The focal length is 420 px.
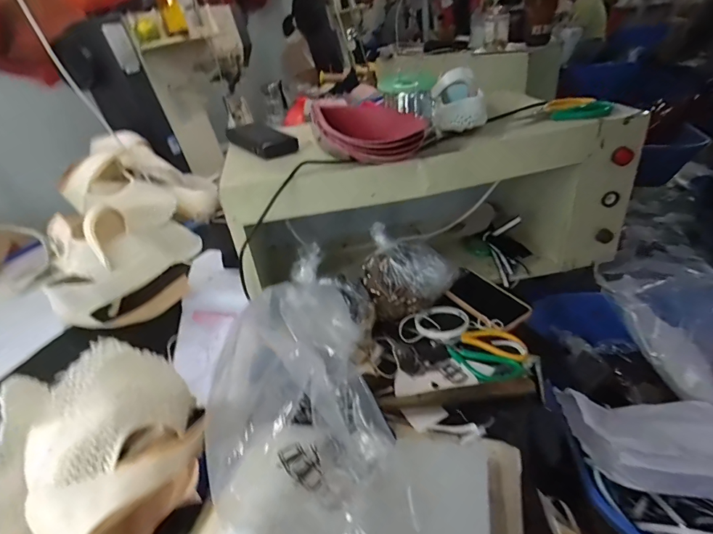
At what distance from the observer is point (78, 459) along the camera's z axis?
409mm

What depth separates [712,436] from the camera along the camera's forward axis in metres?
0.576

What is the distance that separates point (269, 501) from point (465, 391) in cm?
27.5

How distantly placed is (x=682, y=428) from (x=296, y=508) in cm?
55.6

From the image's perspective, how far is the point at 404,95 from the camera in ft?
2.168

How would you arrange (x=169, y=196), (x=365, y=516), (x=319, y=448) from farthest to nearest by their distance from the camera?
(x=169, y=196)
(x=319, y=448)
(x=365, y=516)

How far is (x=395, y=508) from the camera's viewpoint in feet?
1.346

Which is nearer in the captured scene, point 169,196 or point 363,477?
point 363,477

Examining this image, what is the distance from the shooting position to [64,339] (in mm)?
669

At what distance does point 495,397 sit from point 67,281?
0.637 meters

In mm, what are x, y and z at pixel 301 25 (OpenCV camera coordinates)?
(-298, -1316, 2258)

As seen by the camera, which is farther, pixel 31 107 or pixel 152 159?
pixel 31 107

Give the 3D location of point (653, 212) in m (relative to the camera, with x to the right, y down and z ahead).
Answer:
(1.516, -0.277, 2.125)

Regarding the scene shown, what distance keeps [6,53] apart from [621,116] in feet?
8.121

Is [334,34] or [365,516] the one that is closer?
[365,516]

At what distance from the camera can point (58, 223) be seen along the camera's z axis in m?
0.682

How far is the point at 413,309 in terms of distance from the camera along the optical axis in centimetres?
72.6

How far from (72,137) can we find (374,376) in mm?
2357

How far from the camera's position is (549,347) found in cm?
81.7

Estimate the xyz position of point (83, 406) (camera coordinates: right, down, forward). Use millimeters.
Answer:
(-279, 143, 426)

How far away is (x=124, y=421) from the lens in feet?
1.456

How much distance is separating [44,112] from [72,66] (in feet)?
4.774

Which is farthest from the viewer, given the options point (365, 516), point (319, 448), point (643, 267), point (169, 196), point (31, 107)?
point (31, 107)
